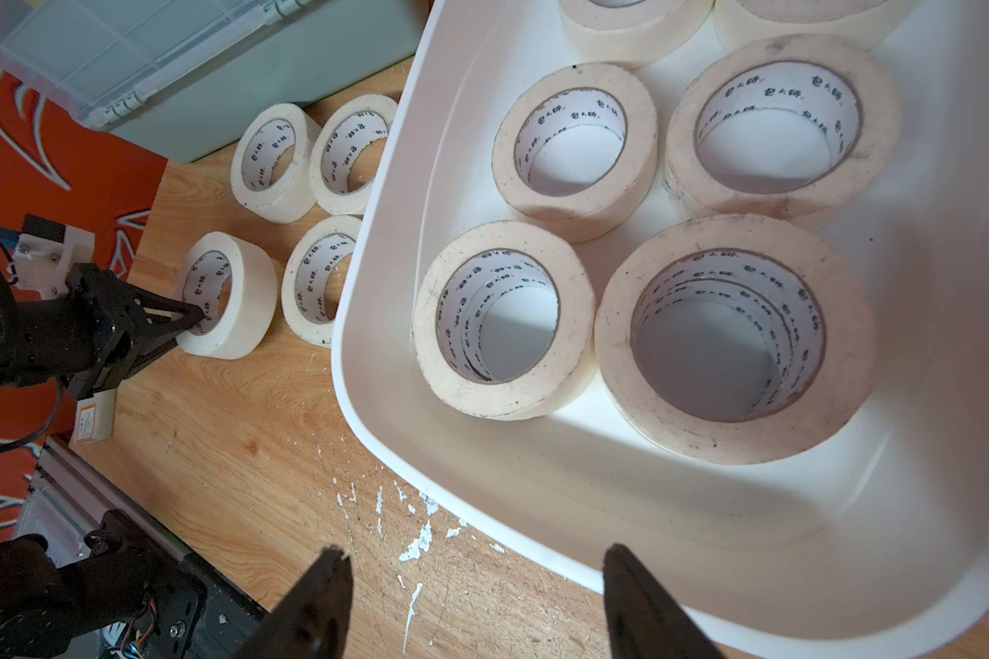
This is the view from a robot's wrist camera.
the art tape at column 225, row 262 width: 4.3 inches.
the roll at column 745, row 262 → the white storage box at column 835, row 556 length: 5.6 inches.
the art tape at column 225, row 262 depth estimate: 16.3 inches.
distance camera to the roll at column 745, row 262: 8.0 inches.
